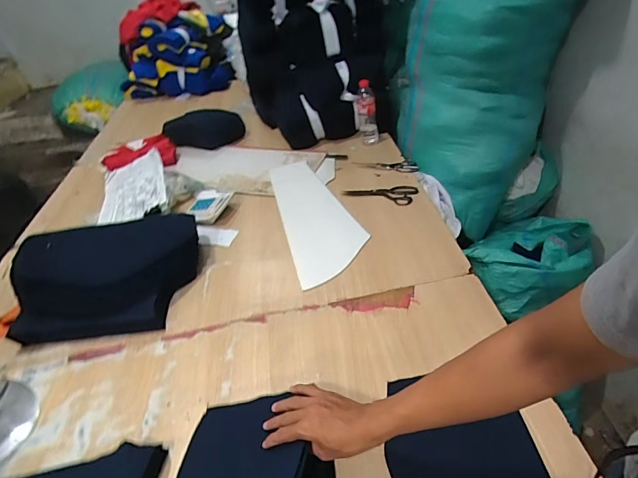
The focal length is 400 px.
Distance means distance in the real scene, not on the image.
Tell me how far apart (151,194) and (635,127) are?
1.439 metres

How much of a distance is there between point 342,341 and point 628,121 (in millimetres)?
1056

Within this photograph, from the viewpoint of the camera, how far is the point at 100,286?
91.9cm

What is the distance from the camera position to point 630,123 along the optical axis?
1.096 metres

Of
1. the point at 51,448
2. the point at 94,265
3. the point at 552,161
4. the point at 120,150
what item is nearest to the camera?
the point at 51,448

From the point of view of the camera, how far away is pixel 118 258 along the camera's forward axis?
3.174 ft

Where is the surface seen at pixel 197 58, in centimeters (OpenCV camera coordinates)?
(-61.3, -92.5, 212.1)

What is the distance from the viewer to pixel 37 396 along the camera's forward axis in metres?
0.801

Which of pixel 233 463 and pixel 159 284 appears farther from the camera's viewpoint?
pixel 159 284

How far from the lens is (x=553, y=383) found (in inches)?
14.87

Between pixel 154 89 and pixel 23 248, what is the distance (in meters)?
1.414

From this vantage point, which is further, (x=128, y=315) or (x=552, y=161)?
(x=552, y=161)

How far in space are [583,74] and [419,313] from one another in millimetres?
957

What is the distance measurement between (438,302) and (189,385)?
50.8 cm

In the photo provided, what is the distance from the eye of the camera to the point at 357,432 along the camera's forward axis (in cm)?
53.2

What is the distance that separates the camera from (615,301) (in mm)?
293

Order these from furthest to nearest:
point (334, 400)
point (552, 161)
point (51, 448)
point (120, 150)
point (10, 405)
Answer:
point (120, 150), point (552, 161), point (10, 405), point (51, 448), point (334, 400)

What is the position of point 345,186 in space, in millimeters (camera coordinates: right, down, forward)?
(83, -158, 1214)

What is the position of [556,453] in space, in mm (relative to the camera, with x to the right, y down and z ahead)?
(351, 318, 563)

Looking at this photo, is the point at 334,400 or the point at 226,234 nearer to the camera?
the point at 334,400

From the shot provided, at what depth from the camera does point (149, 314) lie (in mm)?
897

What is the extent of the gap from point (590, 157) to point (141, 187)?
1364mm

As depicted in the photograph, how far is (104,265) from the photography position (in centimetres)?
95.2
